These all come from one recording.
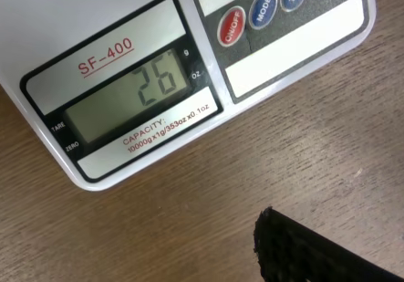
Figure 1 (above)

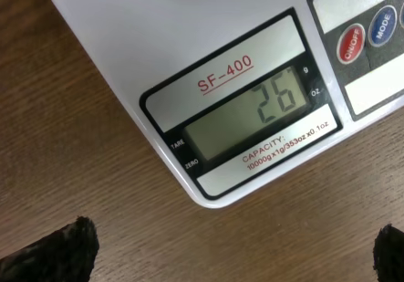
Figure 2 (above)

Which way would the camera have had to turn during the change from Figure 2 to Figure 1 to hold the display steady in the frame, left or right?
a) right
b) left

b) left

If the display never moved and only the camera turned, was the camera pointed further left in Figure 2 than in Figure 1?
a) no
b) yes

b) yes

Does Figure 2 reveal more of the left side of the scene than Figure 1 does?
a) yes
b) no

a) yes

